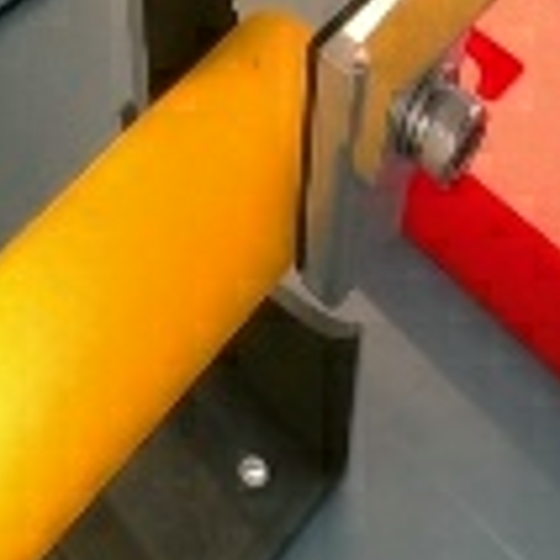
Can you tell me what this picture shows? It is a blurry close-up of a smooth yellow cylinder resting over a dark bracket-like piece, with a shiny metal plate and bolt at its end and a red object on a grey surface to the right.
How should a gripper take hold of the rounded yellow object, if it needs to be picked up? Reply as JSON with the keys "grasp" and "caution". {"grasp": "Close the fingers across its rounded sides, at right angles to its length", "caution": "Check first whether it is attached to anything, and keep clear of the metal plate at its end"}
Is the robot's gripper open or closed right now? Can't tell from this view
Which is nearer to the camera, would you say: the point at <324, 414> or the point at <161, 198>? the point at <161, 198>
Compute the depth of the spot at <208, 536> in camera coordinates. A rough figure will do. 311 millimeters
